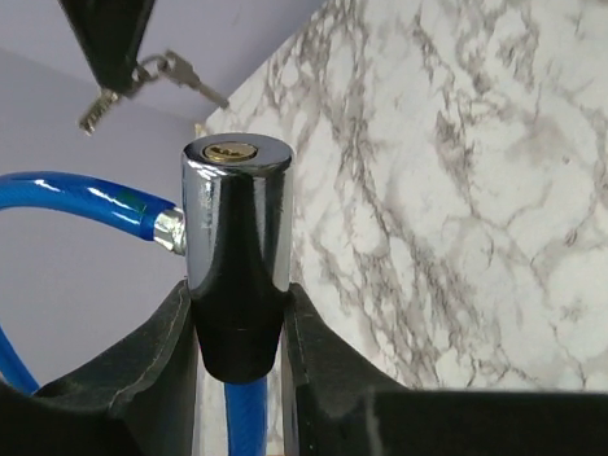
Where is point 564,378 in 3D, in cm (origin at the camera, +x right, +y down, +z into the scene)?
(20.4, 11.9, 41.2)

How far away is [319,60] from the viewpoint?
76.0cm

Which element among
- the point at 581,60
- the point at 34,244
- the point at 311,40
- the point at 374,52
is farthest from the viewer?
the point at 311,40

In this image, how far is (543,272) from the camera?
1.456ft

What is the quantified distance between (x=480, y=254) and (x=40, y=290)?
58.1 cm

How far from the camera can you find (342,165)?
2.185ft

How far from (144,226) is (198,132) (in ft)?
3.040

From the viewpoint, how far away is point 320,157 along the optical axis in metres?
0.705

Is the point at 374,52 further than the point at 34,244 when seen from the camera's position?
No

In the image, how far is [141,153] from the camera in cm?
92.1

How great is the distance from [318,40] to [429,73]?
0.243 meters

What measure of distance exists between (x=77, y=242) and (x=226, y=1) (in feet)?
1.461

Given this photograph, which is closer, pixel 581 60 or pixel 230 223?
pixel 230 223

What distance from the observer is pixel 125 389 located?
0.073m

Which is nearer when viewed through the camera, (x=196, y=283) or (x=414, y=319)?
(x=196, y=283)

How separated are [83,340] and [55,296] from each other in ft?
0.250

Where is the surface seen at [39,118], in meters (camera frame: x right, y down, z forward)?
(-0.432, -0.179, 0.797)

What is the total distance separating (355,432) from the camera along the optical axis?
0.141ft

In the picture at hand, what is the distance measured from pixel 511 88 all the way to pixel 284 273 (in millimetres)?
459

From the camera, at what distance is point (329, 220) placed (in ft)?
2.171

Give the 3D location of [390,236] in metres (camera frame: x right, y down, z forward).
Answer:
(0.096, 0.010, 0.578)

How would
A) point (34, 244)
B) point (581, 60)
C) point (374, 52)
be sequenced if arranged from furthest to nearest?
point (34, 244) → point (374, 52) → point (581, 60)

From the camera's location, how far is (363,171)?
0.634 m
